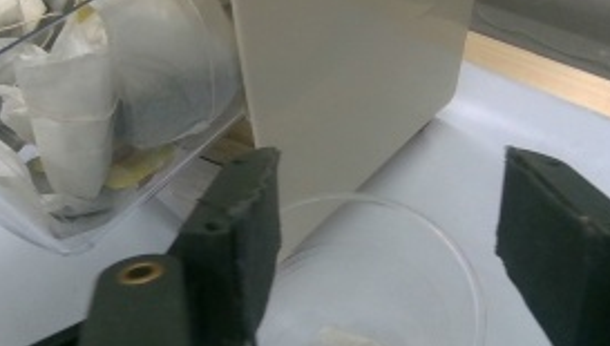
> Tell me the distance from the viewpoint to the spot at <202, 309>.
It's roughly 7.5 centimetres from the lens.
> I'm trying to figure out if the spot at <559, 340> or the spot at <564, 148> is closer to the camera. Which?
It's the spot at <559, 340>.
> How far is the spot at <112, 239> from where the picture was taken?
About 25.6 centimetres.
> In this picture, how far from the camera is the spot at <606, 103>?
Close to 33.7 centimetres.
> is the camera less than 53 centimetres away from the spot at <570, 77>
yes
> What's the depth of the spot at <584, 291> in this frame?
Roughly 6.9 centimetres from the viewpoint.
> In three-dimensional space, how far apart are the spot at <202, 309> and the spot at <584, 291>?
It's about 5.7 centimetres.
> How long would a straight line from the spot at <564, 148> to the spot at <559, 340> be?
roughly 24.3 centimetres
